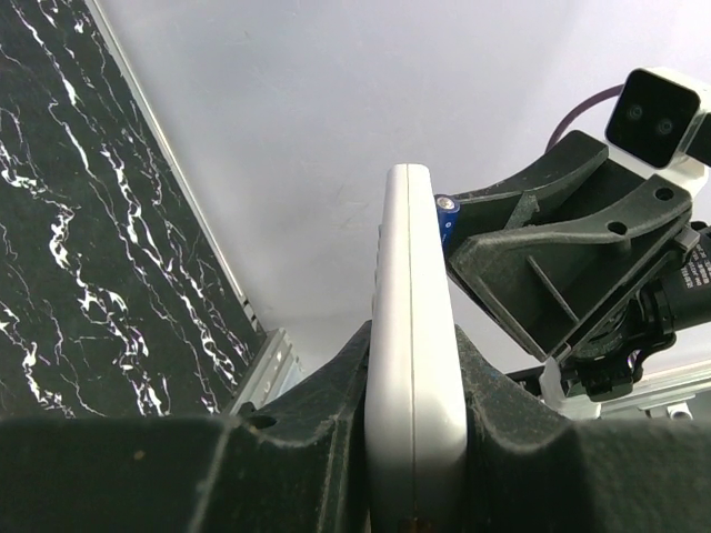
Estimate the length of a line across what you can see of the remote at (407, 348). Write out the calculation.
Real size ≈ 1.7 cm
Edge pixels: (369, 348), (457, 348)
Size in the image = 457 − 369 = 88 px
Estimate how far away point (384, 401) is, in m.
0.078
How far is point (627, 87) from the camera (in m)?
0.256
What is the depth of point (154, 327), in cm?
54.1
